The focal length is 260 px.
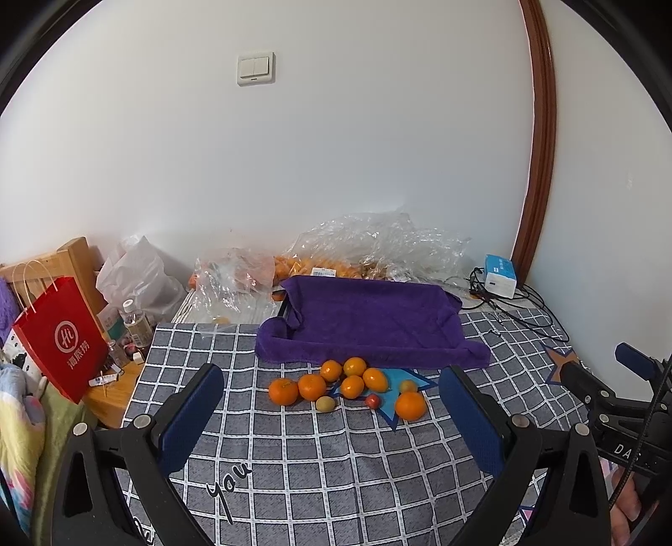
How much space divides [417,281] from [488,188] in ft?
1.194

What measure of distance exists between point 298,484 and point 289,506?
1.17 inches

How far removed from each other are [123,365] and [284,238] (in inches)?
23.25

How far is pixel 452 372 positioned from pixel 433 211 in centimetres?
62.4

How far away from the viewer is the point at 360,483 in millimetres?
218

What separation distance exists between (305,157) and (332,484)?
619 millimetres

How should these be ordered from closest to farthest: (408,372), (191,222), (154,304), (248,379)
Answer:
(248,379), (408,372), (154,304), (191,222)

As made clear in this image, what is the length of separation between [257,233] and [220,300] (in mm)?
233

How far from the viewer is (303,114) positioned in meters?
0.517

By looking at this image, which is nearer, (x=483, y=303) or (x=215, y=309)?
(x=215, y=309)

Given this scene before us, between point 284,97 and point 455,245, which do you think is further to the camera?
point 455,245

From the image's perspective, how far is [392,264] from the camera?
1.953 feet

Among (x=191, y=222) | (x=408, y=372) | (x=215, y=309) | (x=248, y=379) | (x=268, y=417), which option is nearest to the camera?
(x=268, y=417)

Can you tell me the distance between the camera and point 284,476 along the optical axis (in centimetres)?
22.1

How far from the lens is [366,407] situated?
1.046 feet

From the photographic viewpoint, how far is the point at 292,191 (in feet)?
1.974

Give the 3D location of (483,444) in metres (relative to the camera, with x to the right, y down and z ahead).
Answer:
(0.050, 0.056, 0.061)

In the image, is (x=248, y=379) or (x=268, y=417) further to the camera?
(x=248, y=379)

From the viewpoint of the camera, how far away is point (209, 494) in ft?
0.601

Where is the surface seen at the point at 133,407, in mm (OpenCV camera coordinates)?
(-306, 196, 258)

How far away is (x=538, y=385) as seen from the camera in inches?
12.23

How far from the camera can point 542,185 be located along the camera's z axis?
0.560 m

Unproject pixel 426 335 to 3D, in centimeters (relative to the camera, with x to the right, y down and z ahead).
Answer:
(16.6, 11.3, 44.6)
